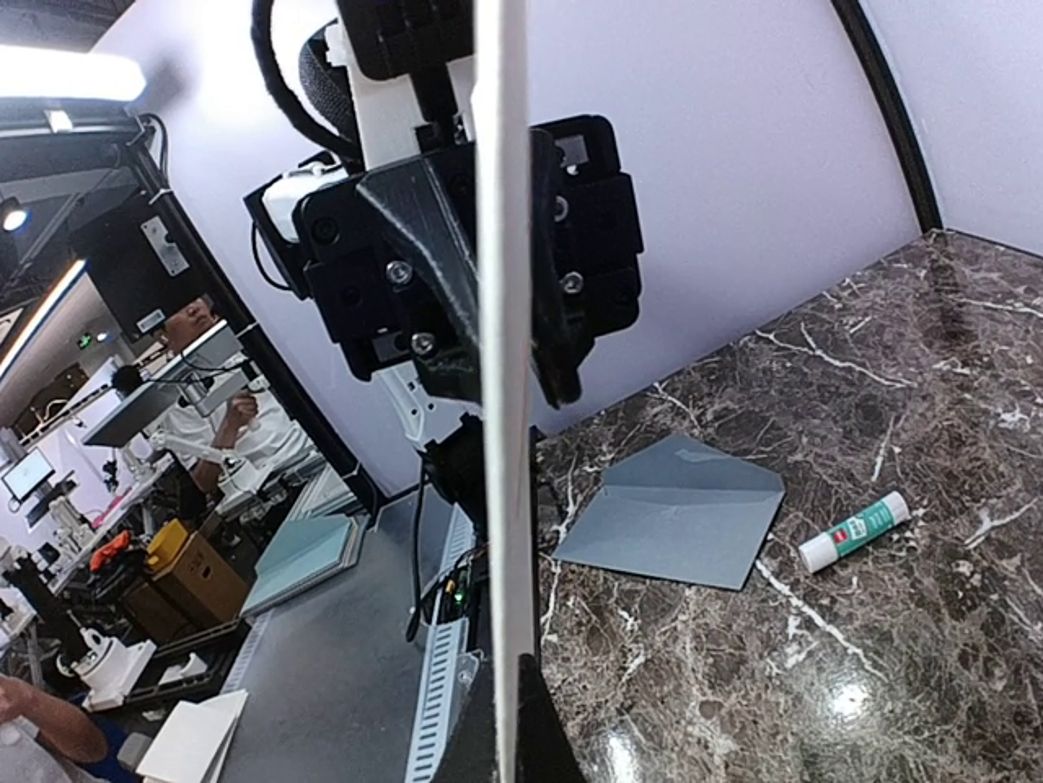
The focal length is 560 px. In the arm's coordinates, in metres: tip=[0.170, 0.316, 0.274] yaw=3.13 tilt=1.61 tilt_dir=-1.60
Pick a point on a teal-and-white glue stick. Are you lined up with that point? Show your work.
Teal-and-white glue stick: at (888, 513)
Going straight down, the gripper lands: below the picture
Error right in the picture ≈ 0.182 m
Error up in the picture ≈ 0.213 m
Picture right, in the arm's axes = (cos(yaw), sin(yaw)) = (cos(3.13), sin(3.13)) = (-1.000, 0.012)
Picture up, in the arm's axes = (-sin(yaw), cos(yaw)) = (-0.012, -1.000)
Move = error right × picture right + error up × picture up = 0.182 × (-1.000, 0.012) + 0.213 × (-0.012, -1.000) = (-0.185, -0.211) m
New position = tip + move = (0.170, 0.316) + (-0.185, -0.211) = (-0.015, 0.105) m
Distance to move = √((-0.185)² + (-0.211)²) = 0.281 m
Lined up (within 0.02 m)? 0.281 ≥ 0.02, so no
